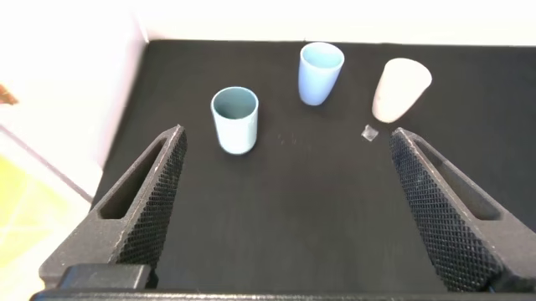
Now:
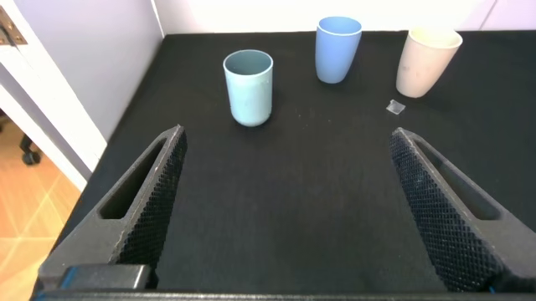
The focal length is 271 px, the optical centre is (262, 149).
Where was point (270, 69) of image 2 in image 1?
[255, 112]
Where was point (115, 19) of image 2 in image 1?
[99, 43]
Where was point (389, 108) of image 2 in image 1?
[363, 134]
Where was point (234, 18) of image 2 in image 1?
[218, 26]
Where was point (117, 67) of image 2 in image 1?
[105, 92]
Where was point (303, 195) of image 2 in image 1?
[284, 226]
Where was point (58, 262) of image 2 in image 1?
on the gripper
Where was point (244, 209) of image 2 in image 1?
[234, 241]
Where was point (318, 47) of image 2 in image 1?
[301, 75]
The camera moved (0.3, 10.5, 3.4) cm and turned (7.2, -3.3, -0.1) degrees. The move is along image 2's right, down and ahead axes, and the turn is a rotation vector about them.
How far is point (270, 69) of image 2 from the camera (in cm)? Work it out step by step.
In image 1: (255, 112)
Lens distortion: small
Without the rotation = (255, 112) rotated by (-7.2, 3.3, 0.1) degrees = (271, 146)
Shift in y = 146 − 69 = 77 px
Pixels from centre = 146 − 149 = -3 px
Depth = (focal length × move down − pixels from centre × move ahead) ÷ shift = (271 × 10.5 − (-3) × 3.4) ÷ 77 = (2845.5 − (-10.2)) ÷ 77 = 2855.7 ÷ 77 = 37.1 cm
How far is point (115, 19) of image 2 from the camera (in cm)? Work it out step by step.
In image 1: (99, 43)
Lens distortion: small
Without the rotation = (99, 43) rotated by (-7.2, 3.3, 0.1) degrees = (125, 83)
Shift in y = 83 − 19 = 64 px
Pixels from centre = 83 − 149 = -66 px
Depth = (focal length × move down − pixels from centre × move ahead) ÷ shift = (271 × 10.5 − (-66) × 3.4) ÷ 64 = (2845.5 − (-224.4)) ÷ 64 = 3069.9 ÷ 64 = 48.0 cm
